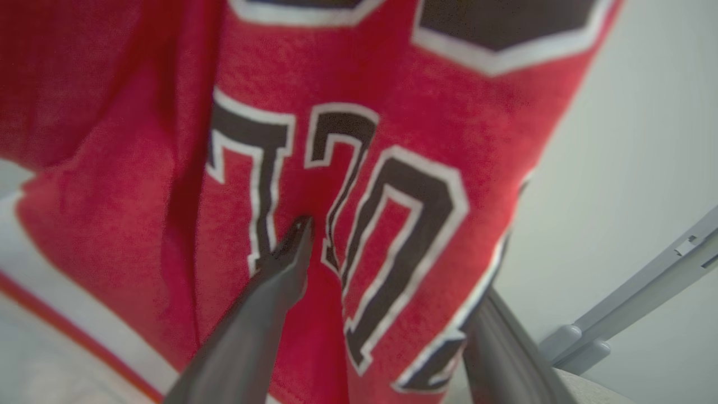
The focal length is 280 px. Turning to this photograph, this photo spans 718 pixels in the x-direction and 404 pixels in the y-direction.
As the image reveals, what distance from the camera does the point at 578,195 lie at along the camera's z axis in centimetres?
46.0

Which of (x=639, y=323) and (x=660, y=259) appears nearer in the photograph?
(x=660, y=259)

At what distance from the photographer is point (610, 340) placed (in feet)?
1.729

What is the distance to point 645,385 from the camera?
0.528 metres

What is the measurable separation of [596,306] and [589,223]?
18.1cm

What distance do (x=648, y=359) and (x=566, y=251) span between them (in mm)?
287

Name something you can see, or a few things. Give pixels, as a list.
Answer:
- lettered jersey [392,140]

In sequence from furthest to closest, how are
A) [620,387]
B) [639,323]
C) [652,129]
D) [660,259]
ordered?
1. [620,387]
2. [639,323]
3. [660,259]
4. [652,129]

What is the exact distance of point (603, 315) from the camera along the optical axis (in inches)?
20.36

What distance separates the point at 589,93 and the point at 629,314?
421 millimetres

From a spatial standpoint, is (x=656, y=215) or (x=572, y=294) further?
(x=572, y=294)

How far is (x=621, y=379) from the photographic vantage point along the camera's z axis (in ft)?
1.792

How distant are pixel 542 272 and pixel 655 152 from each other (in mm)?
273

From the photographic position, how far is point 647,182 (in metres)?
0.411

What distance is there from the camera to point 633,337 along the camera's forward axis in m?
0.505

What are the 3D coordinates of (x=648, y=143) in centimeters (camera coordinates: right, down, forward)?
(43.7, -8.7, 39.2)

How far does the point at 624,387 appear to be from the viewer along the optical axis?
21.51 inches

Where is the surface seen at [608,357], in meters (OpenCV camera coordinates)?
(0.517, 0.321, 0.540)
